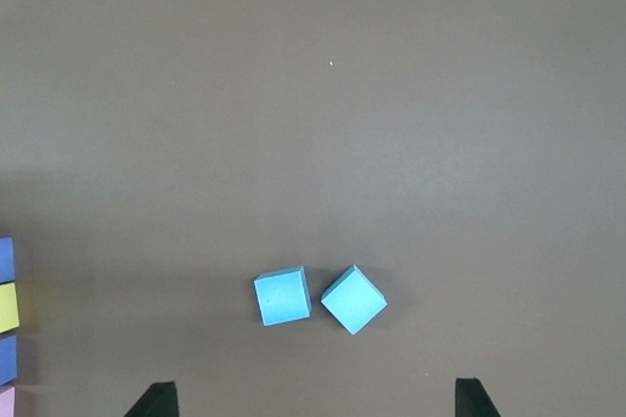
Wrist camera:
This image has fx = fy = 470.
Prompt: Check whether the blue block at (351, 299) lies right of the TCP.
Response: Yes

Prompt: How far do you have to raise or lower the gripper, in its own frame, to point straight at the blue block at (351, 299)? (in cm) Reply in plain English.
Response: The gripper's vertical error to the blue block at (351, 299), expressed in its own frame, is 9.7 centimetres down.

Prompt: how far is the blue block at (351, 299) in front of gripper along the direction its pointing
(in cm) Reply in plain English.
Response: The fingertips would come level with the blue block at (351, 299) after a forward move of 43.1 centimetres.

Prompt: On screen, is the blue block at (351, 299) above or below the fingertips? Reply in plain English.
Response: In the photo, the blue block at (351, 299) is above the fingertips.

